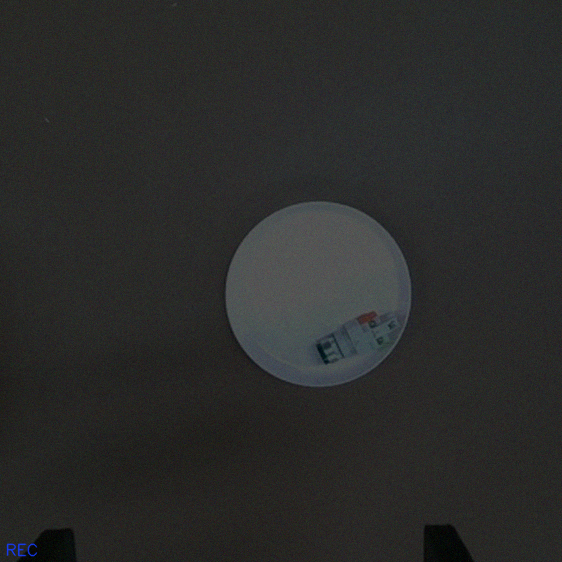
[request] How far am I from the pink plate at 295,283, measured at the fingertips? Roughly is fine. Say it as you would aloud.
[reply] Forty-five centimetres.
